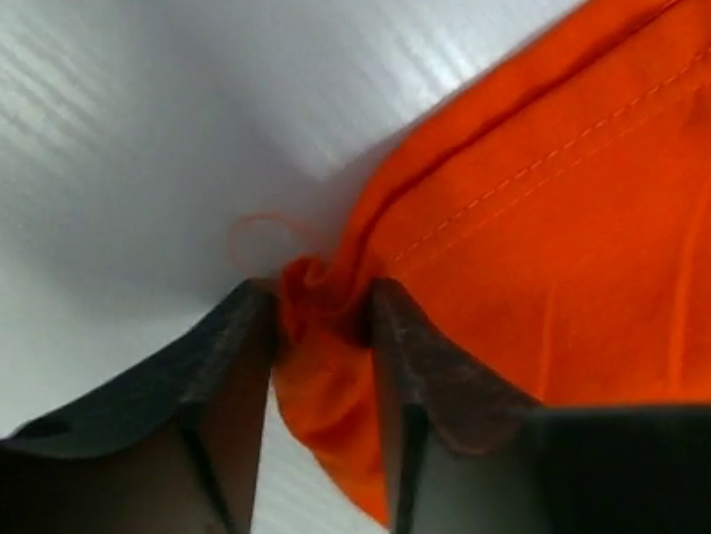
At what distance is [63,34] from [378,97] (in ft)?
0.188

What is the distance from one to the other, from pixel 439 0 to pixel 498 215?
45 mm

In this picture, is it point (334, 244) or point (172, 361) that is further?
point (334, 244)

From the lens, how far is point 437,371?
0.094 meters

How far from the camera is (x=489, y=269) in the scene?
0.493 feet

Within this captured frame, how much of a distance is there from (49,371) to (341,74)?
3.41 inches

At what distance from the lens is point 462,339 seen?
15.8cm

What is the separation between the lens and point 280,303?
0.147 m

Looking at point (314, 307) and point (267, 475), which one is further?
point (267, 475)

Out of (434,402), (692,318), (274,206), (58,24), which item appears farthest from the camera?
(692,318)

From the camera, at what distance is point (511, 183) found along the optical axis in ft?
0.465

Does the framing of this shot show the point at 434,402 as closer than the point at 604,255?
Yes

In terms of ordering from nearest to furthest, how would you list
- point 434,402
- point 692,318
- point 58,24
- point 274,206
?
point 434,402, point 58,24, point 274,206, point 692,318

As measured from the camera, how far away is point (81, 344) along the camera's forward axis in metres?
0.146

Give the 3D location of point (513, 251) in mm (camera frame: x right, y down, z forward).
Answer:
(33, -3, 149)

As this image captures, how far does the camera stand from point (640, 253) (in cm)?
15.5

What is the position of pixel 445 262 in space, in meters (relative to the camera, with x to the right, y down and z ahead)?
(0.019, -0.001, 0.148)

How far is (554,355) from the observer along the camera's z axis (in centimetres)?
16.4

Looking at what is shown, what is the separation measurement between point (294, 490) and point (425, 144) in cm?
9.3

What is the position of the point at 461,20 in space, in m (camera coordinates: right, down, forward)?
(0.020, -0.046, 0.128)

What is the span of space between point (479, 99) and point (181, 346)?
0.073 meters

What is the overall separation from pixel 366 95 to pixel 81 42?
0.170 feet

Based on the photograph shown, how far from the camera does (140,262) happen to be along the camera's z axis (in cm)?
14.0
